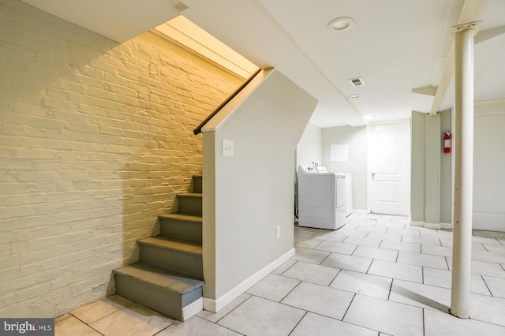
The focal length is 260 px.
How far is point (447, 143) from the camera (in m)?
4.477
